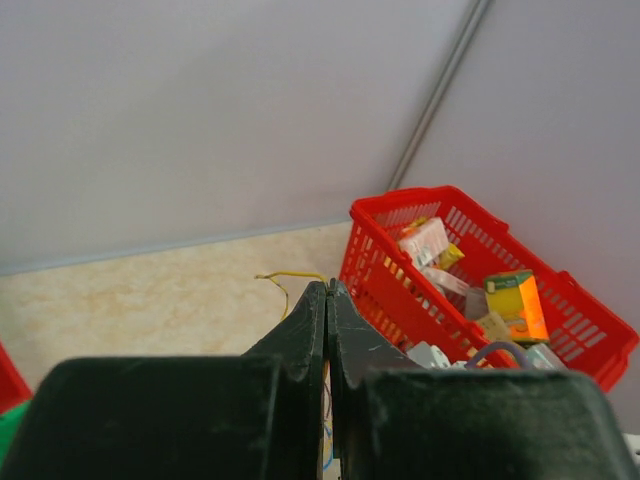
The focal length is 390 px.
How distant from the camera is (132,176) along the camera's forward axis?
666 mm

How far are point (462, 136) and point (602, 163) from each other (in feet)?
0.974

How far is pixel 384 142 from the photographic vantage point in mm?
963

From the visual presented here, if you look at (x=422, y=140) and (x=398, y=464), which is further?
(x=422, y=140)

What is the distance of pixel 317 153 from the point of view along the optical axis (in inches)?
34.07

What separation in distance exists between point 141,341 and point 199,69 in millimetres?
444

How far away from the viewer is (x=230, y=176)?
2.559ft

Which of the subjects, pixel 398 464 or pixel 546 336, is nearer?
pixel 398 464

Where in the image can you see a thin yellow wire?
(301, 274)

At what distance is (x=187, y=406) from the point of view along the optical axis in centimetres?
3.2

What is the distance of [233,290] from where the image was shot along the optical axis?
0.770m

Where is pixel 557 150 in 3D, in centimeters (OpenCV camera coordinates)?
(44.4, -17.2, 74.0)

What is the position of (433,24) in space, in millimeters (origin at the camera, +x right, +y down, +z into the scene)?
(222, -443, 794)

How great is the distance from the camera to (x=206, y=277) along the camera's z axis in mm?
773

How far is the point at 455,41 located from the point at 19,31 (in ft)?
2.579

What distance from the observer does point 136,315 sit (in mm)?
662

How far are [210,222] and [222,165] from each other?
14.3cm

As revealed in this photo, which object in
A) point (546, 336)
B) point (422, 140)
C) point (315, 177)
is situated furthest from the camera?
point (422, 140)
